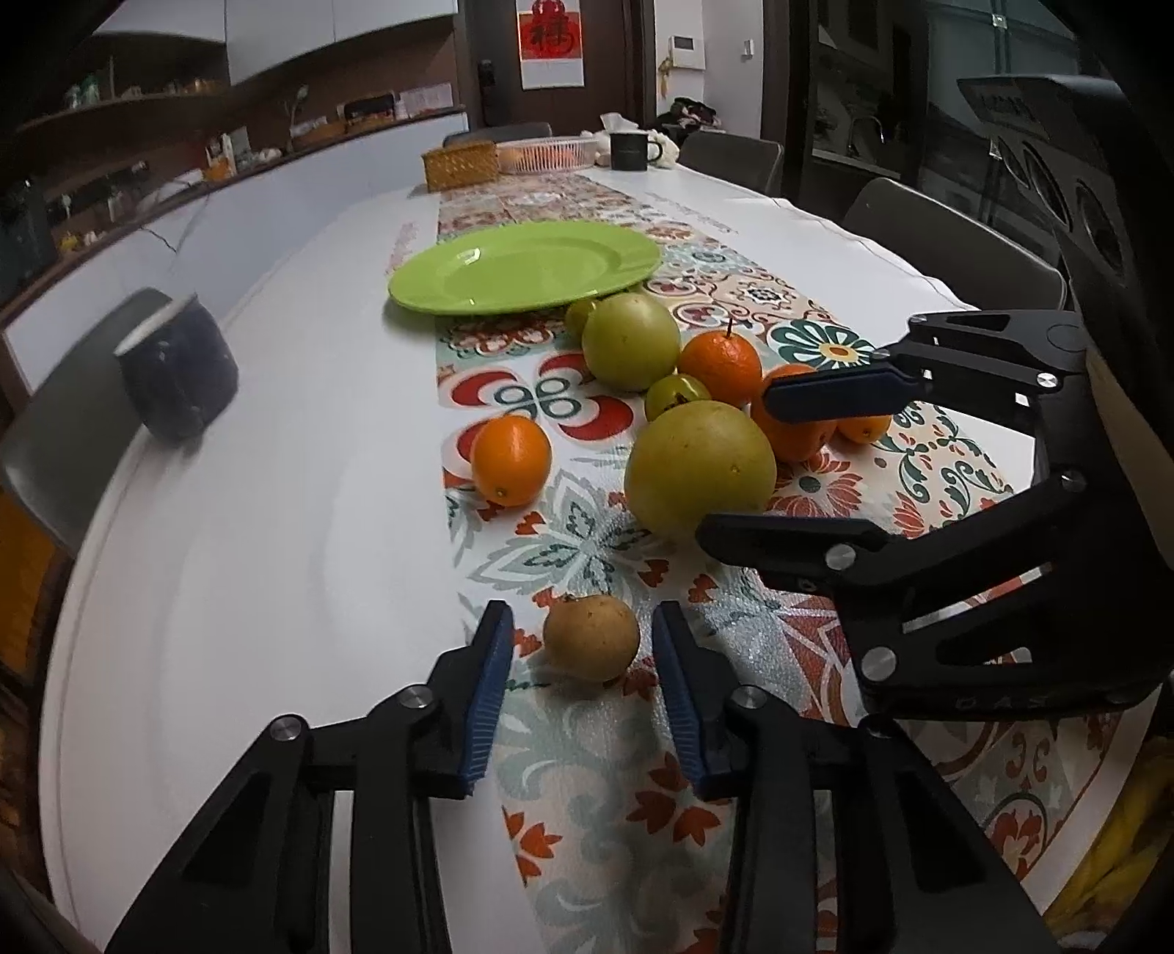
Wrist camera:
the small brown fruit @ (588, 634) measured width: 1 inch
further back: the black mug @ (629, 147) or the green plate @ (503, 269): the black mug
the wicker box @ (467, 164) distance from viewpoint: 28 inches
